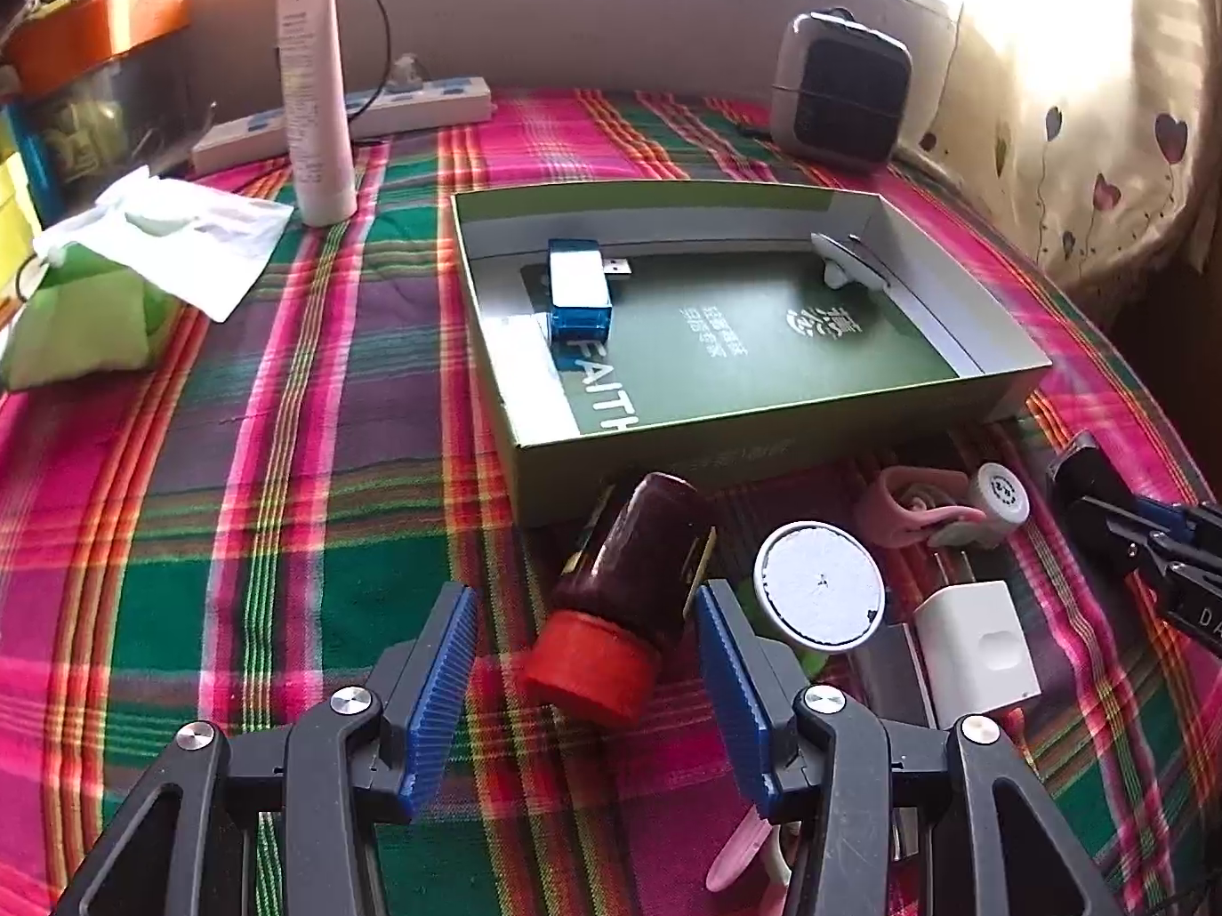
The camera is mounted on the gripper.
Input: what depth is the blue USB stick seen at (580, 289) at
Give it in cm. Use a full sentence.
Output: The blue USB stick seen at (580, 289) appears at a camera distance of 19.9 cm.
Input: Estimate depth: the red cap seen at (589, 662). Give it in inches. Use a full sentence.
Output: From the lens, the red cap seen at (589, 662) is about 4.1 in away.
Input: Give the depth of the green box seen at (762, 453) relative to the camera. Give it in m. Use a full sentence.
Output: Seen from the camera, the green box seen at (762, 453) lies at a depth of 0.154 m.
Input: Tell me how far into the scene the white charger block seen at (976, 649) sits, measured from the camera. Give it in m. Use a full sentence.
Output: The camera sees the white charger block seen at (976, 649) at a depth of 0.114 m.
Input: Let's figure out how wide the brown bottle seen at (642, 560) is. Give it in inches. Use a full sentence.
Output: For the brown bottle seen at (642, 560), the width is 1.1 in.
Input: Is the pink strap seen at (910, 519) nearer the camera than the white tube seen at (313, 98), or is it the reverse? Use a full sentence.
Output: When the pink strap seen at (910, 519) and the white tube seen at (313, 98) are compared by distance to the camera, the closer is the pink strap.
